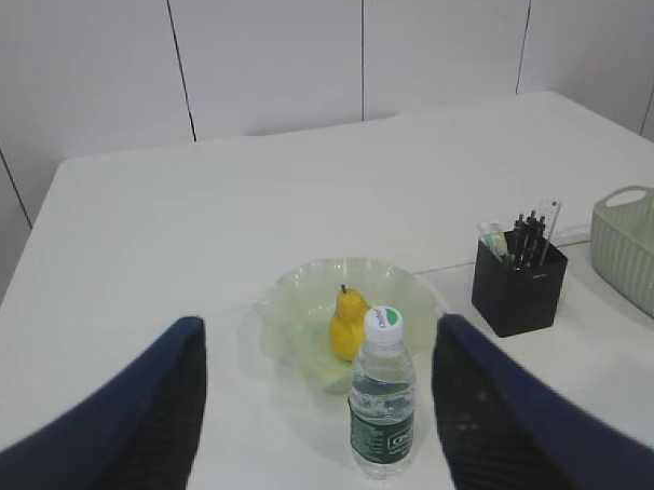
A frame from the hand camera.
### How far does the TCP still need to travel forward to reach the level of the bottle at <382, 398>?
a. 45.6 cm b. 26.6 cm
b

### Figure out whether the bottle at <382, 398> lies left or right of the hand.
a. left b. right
b

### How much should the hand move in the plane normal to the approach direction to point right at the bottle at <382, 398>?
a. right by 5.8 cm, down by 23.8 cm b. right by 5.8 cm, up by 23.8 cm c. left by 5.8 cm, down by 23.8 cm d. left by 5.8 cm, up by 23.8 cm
a

